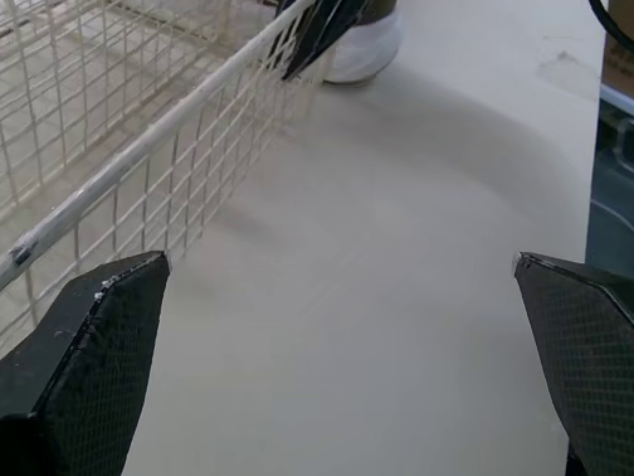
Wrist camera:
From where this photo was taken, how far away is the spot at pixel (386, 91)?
35.5cm
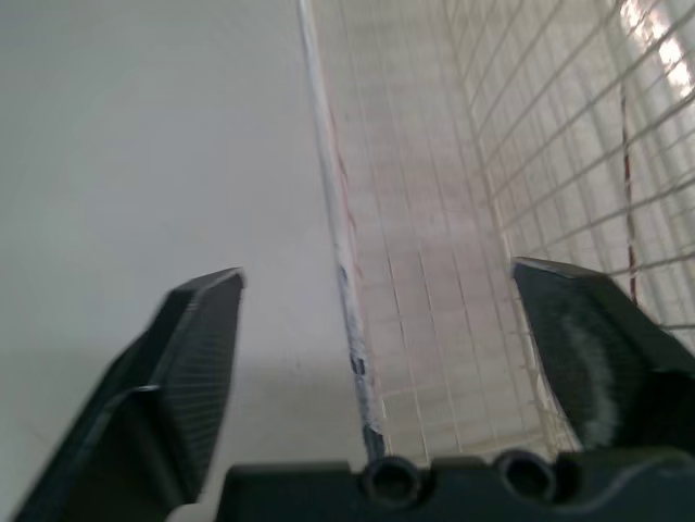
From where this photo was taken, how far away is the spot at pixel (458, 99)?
20.0cm
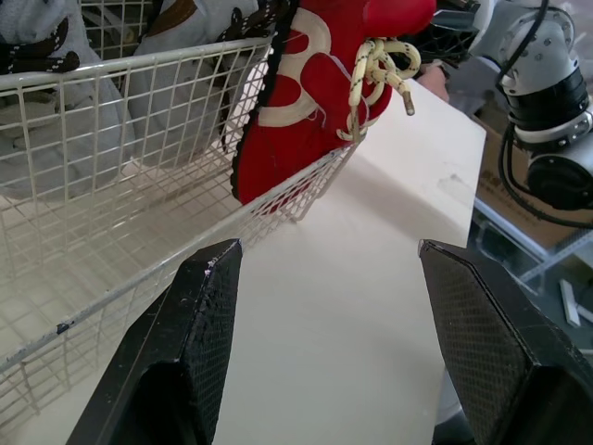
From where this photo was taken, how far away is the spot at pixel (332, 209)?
36.1cm
